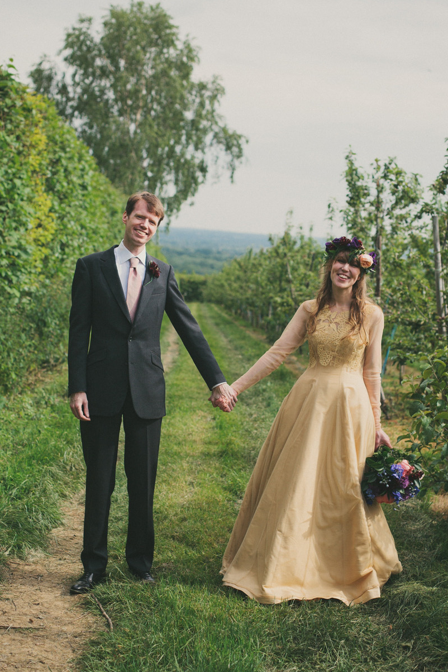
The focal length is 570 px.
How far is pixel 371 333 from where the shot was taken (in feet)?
11.4

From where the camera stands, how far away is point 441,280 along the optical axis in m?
5.88

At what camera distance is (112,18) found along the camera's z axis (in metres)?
20.5

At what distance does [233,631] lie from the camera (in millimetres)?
2680

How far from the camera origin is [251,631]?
2.71 meters

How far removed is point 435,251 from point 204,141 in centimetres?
1807

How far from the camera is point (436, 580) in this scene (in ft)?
11.0

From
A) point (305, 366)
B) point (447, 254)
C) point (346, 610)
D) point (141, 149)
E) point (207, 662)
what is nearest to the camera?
point (207, 662)

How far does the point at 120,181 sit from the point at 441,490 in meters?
18.2

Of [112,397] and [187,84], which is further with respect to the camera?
[187,84]

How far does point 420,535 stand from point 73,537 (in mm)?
2383

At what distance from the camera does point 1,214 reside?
5.95 m

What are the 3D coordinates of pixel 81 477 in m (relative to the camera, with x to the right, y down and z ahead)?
(-1.19, 1.18, 4.80)

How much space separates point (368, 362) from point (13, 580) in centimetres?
242

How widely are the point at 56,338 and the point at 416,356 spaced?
5.55 meters

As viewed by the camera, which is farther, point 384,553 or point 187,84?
point 187,84

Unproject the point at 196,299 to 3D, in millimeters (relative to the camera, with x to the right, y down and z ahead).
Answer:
(-2322, -3101, 48033)

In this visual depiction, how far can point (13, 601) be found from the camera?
120 inches

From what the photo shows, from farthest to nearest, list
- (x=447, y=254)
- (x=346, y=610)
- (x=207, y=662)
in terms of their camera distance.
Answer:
(x=447, y=254) → (x=346, y=610) → (x=207, y=662)

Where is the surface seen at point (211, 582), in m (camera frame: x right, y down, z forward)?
(-0.07, 1.40, 3.27)

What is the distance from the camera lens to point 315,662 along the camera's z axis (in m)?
2.57

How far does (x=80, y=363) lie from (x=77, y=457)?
212 centimetres

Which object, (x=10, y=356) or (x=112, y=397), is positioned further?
(x=10, y=356)
